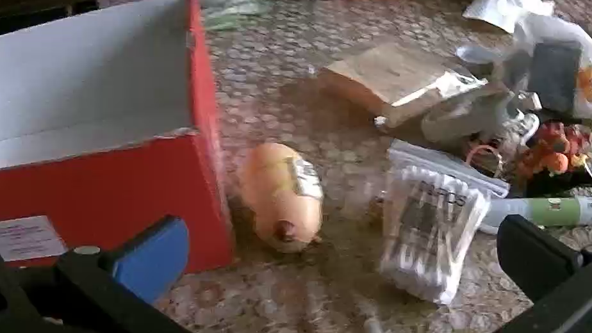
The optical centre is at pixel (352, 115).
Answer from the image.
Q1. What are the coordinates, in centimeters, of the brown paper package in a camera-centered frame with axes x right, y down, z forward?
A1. [4.8, -2.0, 40.6]

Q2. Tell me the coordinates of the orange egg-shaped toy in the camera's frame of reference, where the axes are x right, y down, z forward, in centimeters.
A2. [-3.7, 5.5, 27.6]

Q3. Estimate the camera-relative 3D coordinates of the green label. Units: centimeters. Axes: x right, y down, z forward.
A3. [15.0, 6.9, 28.6]

